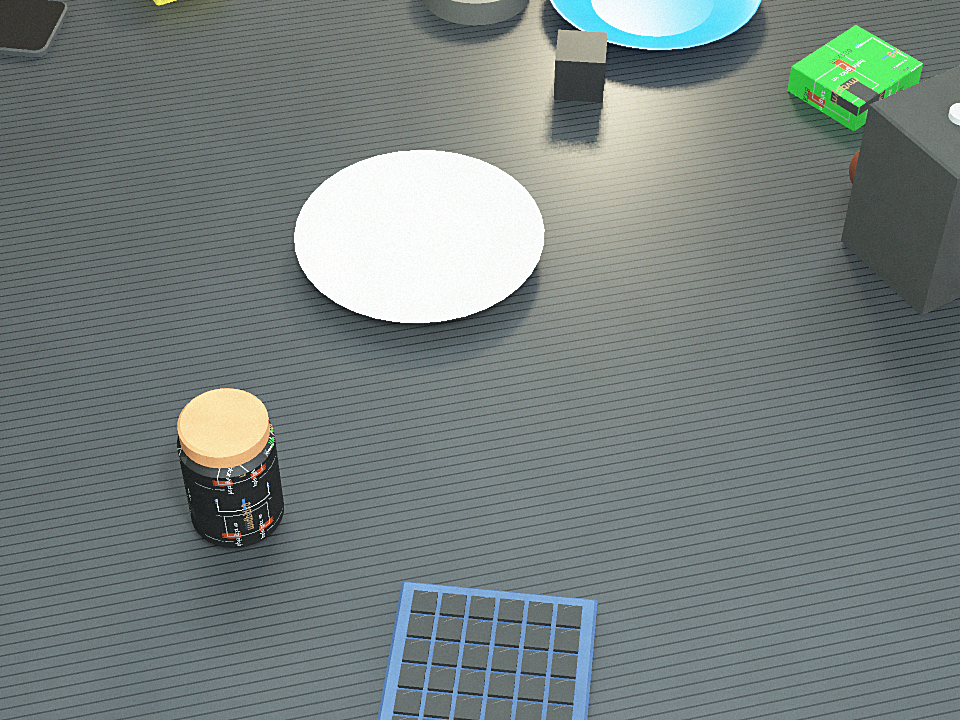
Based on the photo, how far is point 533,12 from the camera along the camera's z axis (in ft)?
5.284

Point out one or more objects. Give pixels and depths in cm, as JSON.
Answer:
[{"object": "cube", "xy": [580, 66], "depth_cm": 149.7}, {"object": "box", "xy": [852, 76], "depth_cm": 150.4}]

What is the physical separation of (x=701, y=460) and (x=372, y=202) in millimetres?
360

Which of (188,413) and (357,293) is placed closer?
(188,413)

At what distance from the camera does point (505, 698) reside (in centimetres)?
110.8

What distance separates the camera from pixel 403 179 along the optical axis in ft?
4.731

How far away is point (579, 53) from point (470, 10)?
13.7cm

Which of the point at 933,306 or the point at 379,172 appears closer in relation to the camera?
the point at 933,306

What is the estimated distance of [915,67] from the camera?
151.2 centimetres

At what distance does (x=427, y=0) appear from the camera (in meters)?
1.607

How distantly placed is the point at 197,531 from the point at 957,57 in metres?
0.812

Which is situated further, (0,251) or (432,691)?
(0,251)

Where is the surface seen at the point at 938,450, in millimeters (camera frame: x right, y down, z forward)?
(328, 65, 1262)

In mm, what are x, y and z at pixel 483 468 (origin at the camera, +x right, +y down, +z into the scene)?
(2, 77, 1251)

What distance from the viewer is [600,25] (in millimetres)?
1583

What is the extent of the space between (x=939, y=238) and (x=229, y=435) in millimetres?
539

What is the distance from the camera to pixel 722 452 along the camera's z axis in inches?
49.64

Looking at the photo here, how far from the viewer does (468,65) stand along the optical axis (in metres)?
1.559
